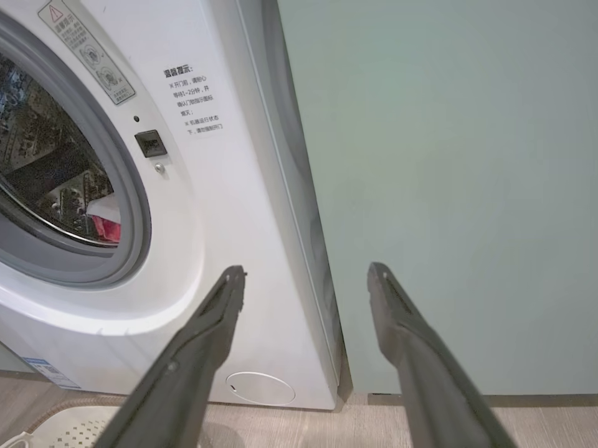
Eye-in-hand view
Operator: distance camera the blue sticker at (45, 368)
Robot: It's about 577 mm away.
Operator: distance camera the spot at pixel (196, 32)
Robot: It's about 193 mm away.
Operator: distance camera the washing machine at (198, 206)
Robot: It's about 276 mm away.
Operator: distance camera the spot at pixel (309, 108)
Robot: It's about 217 mm away.
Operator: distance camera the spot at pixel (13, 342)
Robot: It's about 531 mm away.
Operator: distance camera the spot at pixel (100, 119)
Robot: It's about 261 mm away.
